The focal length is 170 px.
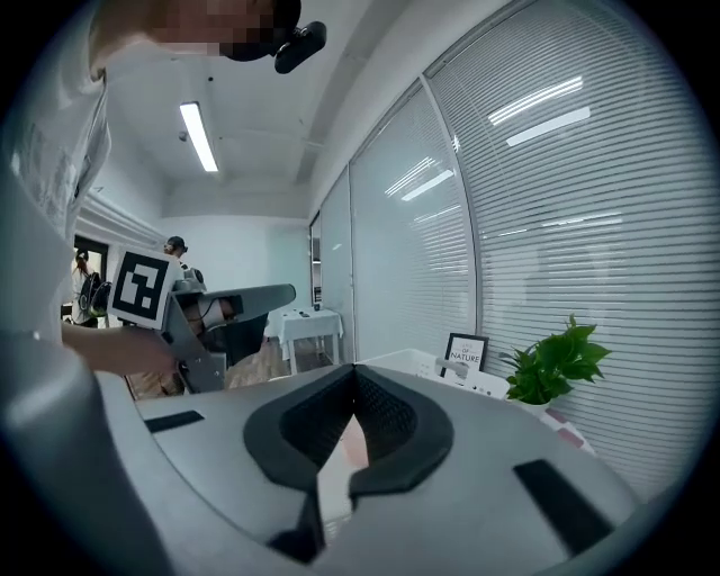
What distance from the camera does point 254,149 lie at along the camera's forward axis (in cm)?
226.0

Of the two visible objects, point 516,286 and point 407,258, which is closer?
point 516,286

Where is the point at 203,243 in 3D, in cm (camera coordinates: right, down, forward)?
(-313.0, -81.8, 264.8)

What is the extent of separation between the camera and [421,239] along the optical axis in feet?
2.85

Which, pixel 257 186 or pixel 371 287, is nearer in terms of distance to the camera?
pixel 371 287

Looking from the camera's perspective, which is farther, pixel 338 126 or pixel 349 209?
pixel 338 126

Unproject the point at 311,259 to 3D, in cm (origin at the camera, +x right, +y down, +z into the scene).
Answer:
(-104.2, -54.1, 356.8)

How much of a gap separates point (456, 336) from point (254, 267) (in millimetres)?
3543

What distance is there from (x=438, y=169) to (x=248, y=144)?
326.2 centimetres

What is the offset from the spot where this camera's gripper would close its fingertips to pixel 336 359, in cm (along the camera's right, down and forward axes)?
(-27.2, 88.4, 189.9)

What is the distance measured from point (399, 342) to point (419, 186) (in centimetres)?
95.3

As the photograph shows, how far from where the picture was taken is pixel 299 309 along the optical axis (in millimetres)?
2232

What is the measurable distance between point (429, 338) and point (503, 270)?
49.0 centimetres

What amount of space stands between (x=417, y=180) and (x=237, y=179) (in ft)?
13.14

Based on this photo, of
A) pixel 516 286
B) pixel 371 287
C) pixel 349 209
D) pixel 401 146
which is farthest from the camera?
pixel 349 209

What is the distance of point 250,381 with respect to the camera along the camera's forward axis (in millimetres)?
1732

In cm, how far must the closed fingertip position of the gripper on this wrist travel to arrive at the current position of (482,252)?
70.8

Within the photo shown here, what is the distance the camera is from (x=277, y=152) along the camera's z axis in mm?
2488

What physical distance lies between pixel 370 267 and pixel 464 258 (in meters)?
0.78

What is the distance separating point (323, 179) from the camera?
2459 millimetres

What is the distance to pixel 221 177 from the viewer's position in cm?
263.6

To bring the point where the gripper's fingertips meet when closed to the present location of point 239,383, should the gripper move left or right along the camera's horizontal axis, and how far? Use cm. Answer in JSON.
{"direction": "left", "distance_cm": 147.1}

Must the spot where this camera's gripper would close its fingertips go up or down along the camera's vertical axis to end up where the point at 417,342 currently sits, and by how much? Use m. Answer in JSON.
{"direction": "down", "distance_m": 0.279}

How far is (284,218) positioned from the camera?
3349mm

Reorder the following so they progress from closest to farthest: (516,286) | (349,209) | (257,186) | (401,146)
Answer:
(516,286), (401,146), (349,209), (257,186)

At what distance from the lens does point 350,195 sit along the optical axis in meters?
1.64

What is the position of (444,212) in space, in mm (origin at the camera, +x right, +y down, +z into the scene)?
(405, -342, 720)
